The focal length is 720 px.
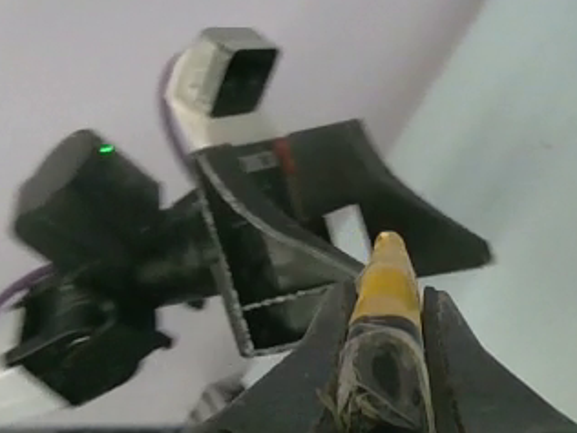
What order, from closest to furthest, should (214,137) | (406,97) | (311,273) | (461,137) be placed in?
1. (311,273)
2. (214,137)
3. (461,137)
4. (406,97)

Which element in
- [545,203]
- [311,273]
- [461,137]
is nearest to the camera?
[311,273]

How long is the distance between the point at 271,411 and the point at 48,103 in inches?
30.13

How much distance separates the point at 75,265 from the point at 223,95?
0.424 ft

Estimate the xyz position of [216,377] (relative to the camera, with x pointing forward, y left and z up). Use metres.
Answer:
(0.983, 0.094, -0.216)

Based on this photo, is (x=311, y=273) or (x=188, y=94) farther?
(x=188, y=94)

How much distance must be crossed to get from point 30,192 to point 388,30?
0.612 m

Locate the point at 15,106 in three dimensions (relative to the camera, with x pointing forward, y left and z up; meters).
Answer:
(0.785, 0.277, 0.113)

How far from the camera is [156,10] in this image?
0.804 m

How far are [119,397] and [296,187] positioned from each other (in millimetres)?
629

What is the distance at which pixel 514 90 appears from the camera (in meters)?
0.787

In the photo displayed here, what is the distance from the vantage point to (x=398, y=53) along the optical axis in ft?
3.060

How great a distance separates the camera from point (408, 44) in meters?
0.933

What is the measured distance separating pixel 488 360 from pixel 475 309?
610mm

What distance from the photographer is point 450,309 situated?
0.412ft

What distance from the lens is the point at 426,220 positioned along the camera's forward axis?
1.304ft

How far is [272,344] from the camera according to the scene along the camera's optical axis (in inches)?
13.54

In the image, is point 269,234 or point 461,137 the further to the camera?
point 461,137

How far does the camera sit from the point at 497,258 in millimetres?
690

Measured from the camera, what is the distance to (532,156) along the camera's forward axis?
0.717m

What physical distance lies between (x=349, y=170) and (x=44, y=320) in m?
0.199

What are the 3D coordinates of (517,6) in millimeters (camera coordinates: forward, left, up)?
(852, -282, 260)
